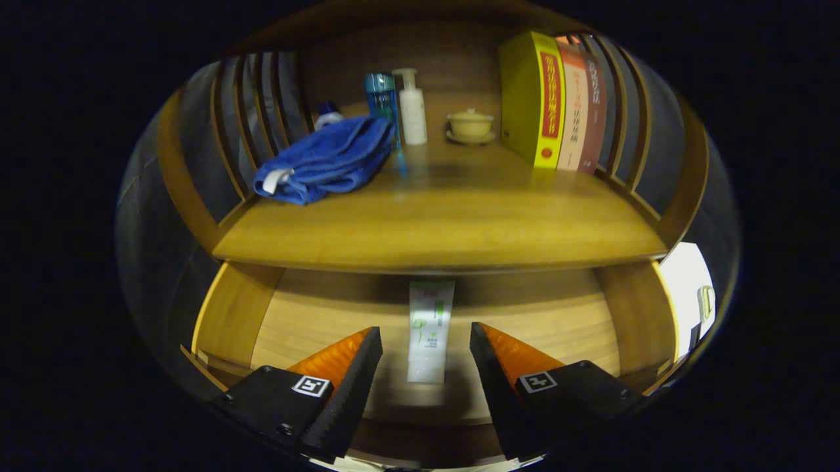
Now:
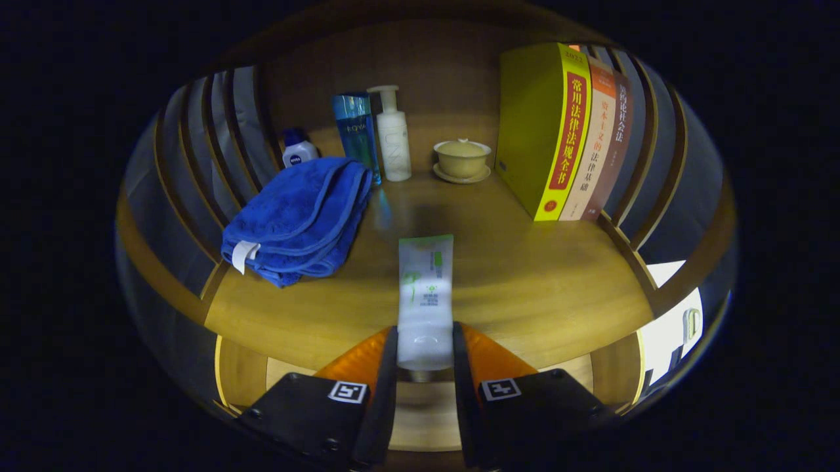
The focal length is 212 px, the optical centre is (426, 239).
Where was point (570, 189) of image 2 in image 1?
[561, 139]
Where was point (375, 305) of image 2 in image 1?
[391, 205]
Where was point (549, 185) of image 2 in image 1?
[541, 134]
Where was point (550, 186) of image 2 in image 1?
[542, 134]
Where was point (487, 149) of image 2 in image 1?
[491, 117]
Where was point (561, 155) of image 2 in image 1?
[547, 110]
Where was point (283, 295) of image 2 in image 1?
[304, 210]
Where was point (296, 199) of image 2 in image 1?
[333, 135]
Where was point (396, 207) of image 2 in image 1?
[413, 161]
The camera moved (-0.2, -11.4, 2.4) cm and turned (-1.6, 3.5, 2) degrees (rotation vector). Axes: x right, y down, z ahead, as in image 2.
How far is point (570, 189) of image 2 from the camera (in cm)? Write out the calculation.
Same point in image 1: (561, 139)
Lens distortion: too large to triangulate
Depth ≈ 21.8 cm
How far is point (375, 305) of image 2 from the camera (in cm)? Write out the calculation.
Same point in image 1: (391, 205)
Lens distortion: too large to triangulate
Depth ≈ 18.2 cm
